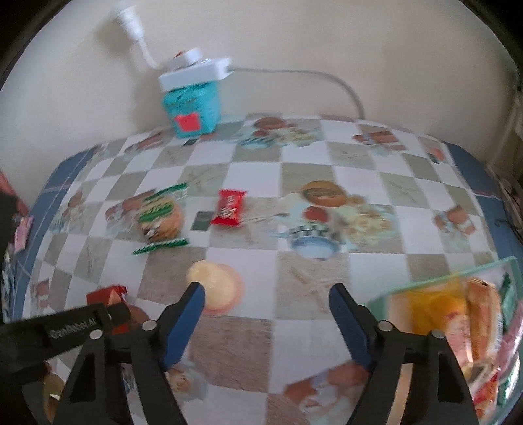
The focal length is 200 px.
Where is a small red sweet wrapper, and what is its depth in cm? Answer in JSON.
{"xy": [229, 208], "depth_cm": 18.9}
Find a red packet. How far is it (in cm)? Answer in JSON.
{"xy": [109, 296], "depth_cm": 13.4}
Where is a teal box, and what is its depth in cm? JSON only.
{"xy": [191, 108], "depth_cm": 25.2}
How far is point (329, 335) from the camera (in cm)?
13.7
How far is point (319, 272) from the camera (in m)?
0.167
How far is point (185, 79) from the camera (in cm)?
22.0
